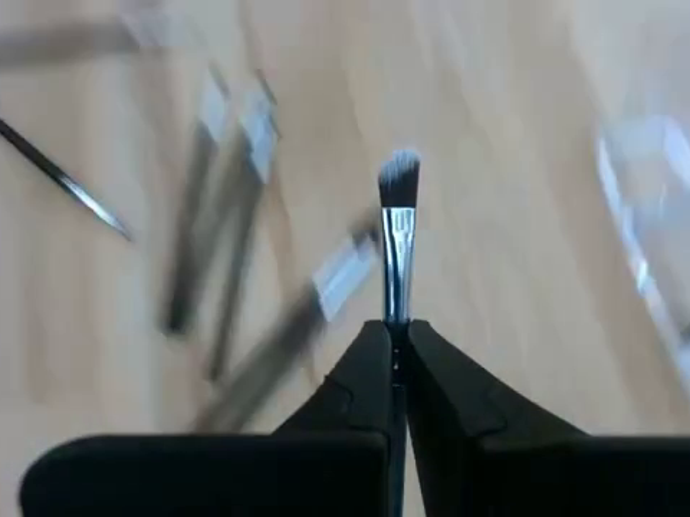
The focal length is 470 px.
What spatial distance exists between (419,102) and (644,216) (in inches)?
5.24

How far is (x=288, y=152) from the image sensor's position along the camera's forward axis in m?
0.242

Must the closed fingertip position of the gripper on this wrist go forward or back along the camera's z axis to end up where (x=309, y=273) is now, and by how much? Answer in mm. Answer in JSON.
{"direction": "forward", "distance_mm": 114}

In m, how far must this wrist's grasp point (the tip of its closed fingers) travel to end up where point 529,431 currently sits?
0.052

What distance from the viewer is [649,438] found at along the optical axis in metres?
0.037

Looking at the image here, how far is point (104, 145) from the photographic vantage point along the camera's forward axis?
23.9 cm

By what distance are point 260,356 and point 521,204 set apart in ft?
0.494

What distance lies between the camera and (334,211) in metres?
0.233

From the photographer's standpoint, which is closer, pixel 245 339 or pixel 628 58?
pixel 245 339

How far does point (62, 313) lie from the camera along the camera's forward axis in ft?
0.693

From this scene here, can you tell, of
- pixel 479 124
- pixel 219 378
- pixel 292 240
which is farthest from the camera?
pixel 479 124

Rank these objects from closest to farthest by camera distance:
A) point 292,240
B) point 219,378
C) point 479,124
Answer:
1. point 219,378
2. point 292,240
3. point 479,124

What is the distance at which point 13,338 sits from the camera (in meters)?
0.207

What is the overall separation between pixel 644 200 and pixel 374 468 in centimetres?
26.6

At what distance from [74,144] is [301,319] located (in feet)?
0.488

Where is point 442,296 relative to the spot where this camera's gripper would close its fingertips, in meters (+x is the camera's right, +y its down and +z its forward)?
(0.035, -0.001, 0.113)

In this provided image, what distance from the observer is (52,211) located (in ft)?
0.743

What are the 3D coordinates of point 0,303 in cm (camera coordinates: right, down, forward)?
(-15.7, 2.1, 21.1)

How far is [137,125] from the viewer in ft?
0.799

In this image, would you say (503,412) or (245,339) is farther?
(245,339)

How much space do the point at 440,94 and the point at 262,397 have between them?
18.5 cm

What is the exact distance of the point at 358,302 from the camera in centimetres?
21.9

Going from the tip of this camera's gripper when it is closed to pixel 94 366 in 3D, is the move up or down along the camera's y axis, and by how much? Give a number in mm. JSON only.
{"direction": "down", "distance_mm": 29}

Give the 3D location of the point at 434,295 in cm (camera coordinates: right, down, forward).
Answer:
(4.3, 1.8, 22.2)

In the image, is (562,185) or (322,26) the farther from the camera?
(322,26)

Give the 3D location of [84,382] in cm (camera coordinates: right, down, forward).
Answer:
(-11.4, 5.4, 20.2)

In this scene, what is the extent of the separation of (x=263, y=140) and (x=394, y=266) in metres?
0.158
